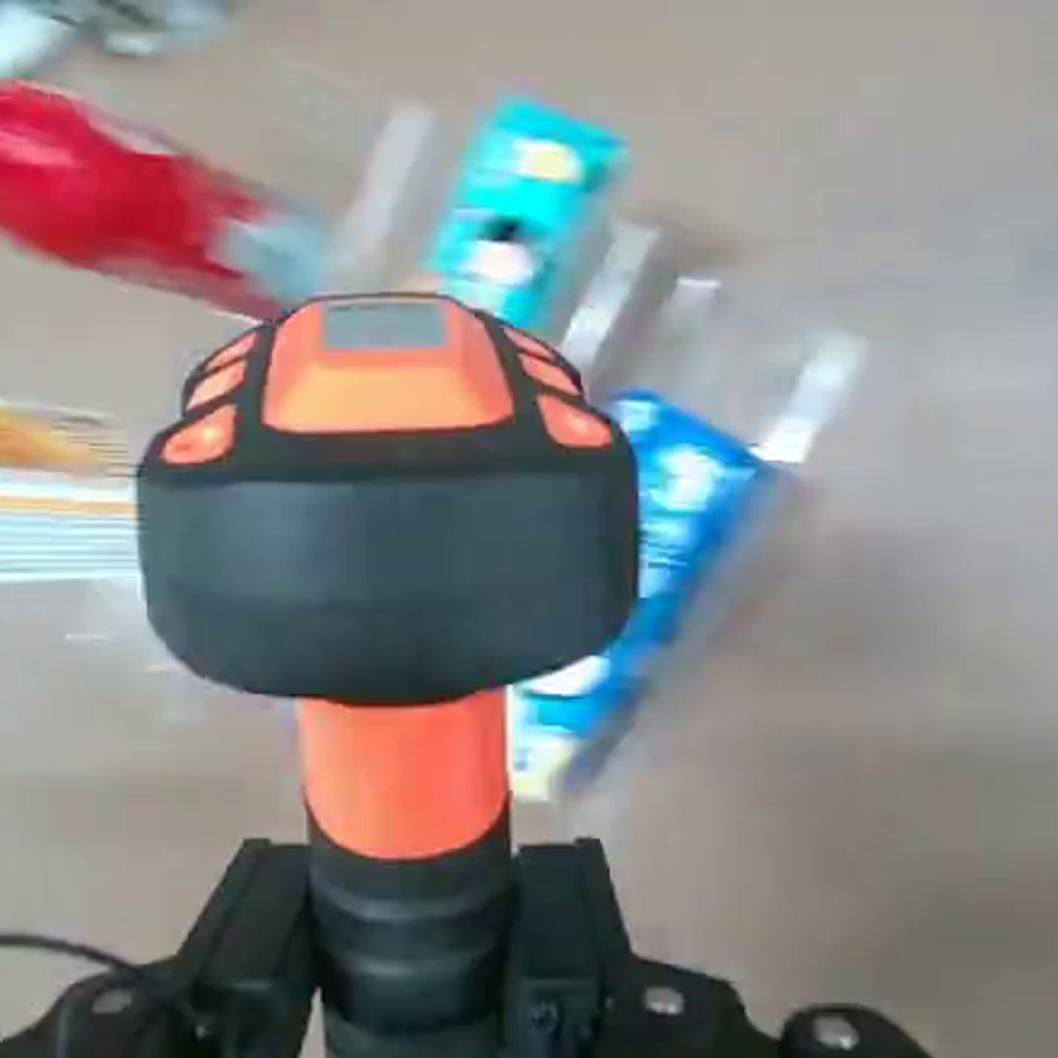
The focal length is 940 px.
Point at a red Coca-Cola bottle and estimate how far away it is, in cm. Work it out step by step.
Position in the image: (92, 191)
Edge pixels: (1, 228), (62, 94)
Size in the image = √((62 − 1)² + (228 − 94)²) = 147 px
True size ≈ 4.5 cm
Distance from the camera = focal length × true size / size in the image = 940 × 4.5 / 147 = 28.8 cm
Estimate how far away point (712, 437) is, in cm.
37.3
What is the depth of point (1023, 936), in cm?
39.9
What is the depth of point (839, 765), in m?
0.43
